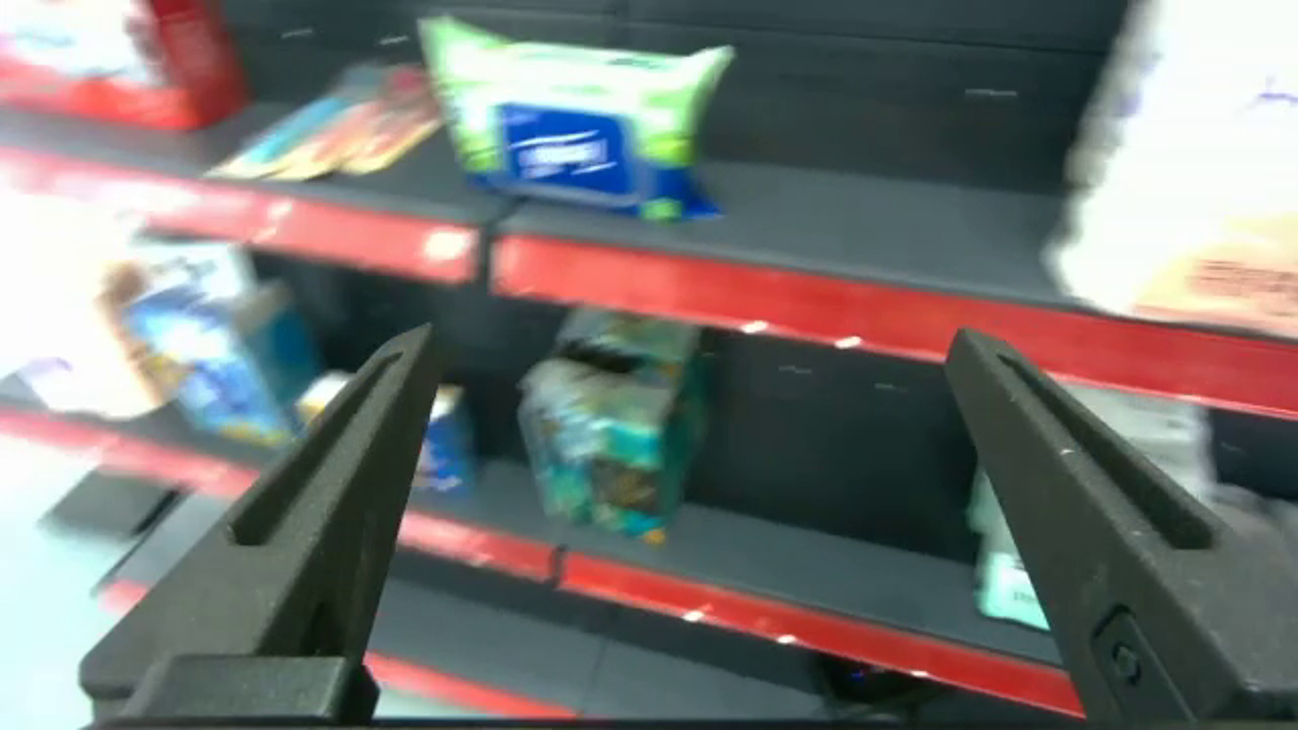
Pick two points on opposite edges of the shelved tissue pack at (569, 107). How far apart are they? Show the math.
Real size ≈ 9.3 cm
Opposite edges: (560, 198), (576, 47)
Size in the image = √((576 − 560)² + (198 − 47)²) = 152 px
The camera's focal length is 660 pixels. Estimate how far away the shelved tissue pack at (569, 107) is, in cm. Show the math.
Distance from the camera = focal length × real size ÷ size in the image = 660 × 9.3 ÷ 152 = 40.4 cm
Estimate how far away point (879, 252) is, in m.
0.404
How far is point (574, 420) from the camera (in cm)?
59.0
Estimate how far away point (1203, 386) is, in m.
0.360
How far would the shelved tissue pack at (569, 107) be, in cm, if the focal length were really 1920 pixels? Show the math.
Distance from the camera = focal length × real size ÷ size in the image = 1920 × 9.3 ÷ 152 = 117.5 cm
